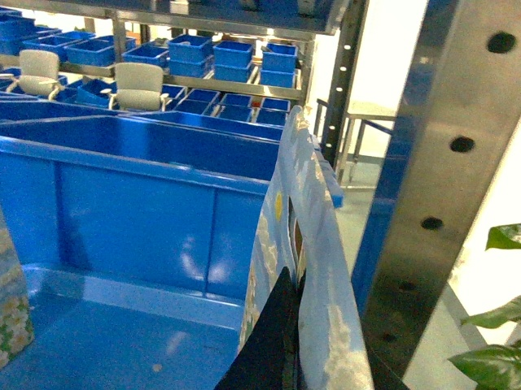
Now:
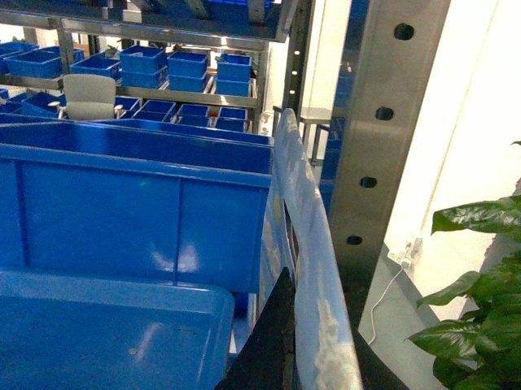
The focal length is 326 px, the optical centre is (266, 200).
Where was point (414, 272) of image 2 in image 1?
[459, 285]
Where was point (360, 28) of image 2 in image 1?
[440, 37]
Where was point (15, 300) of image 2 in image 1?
[50, 297]
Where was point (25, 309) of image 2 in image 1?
[58, 308]
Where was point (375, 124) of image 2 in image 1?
[448, 156]
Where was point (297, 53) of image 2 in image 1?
[348, 47]
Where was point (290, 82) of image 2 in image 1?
[338, 77]
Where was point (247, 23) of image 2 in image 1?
[295, 14]
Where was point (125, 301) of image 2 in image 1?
[154, 308]
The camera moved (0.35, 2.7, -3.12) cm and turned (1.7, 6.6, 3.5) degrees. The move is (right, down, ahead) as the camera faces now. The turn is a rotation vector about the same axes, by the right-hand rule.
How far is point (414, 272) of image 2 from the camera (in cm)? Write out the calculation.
Match in image 1: (459, 285)
Lens distortion: small
Without the rotation = (459, 285) rotated by (-1.7, -6.6, -3.5) degrees = (417, 280)
Disparity in y = 280 − 272 = 8 px, too small to triangulate
Depth ≈ 166.4 cm
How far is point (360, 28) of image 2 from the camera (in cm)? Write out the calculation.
Match in image 1: (440, 37)
Lens distortion: small
Without the rotation = (440, 37) rotated by (-1.7, -6.6, -3.5) degrees = (383, 48)
Disparity in x = 383 − 360 = 23 px
Pixels from centre = 383 − 266 = 117 px
Depth = (focal length × move right − pixels from centre × move ahead) / disparity = (326 × 0.35 − 117 × (-3.12)) / 23 = (114.1 − (-365.04)) / 23 = 479.14 / 23 = 20.8 cm
